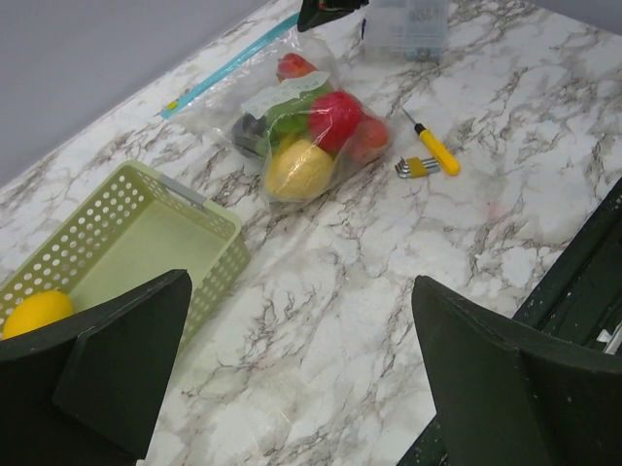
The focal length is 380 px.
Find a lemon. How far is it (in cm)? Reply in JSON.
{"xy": [298, 172], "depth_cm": 47.3}
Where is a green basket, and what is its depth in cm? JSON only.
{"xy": [143, 227], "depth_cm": 55.3}
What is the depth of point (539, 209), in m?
0.497
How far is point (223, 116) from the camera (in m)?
0.516
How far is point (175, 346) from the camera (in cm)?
13.5
